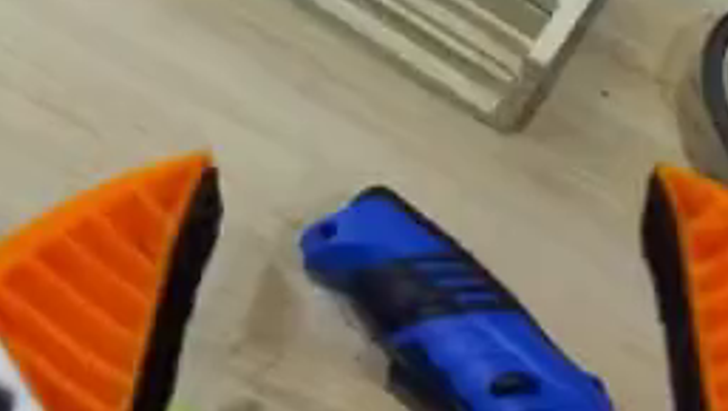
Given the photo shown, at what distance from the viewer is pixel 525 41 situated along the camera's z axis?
40.5cm

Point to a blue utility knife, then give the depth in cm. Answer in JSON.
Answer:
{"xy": [511, 398], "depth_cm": 34.9}

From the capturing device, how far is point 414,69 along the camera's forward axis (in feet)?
1.430

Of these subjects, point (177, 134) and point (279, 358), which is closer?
point (279, 358)

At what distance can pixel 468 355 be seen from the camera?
1.165 feet

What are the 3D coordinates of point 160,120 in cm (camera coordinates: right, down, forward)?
(-8.0, -3.4, 41.1)

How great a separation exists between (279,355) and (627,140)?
182 mm

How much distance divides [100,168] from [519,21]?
0.176m

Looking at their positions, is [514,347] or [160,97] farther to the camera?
[160,97]

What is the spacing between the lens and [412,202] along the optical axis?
41.7 centimetres

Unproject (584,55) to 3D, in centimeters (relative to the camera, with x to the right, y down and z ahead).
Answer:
(10.1, -6.9, 46.7)

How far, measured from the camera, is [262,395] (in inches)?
14.68

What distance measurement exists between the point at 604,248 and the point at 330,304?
0.118 m

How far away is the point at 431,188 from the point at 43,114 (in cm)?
15.5

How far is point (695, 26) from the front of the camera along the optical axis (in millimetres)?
488

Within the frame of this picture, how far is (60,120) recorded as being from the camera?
0.403m

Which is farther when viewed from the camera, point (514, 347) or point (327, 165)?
point (327, 165)

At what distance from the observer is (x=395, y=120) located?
17.02 inches
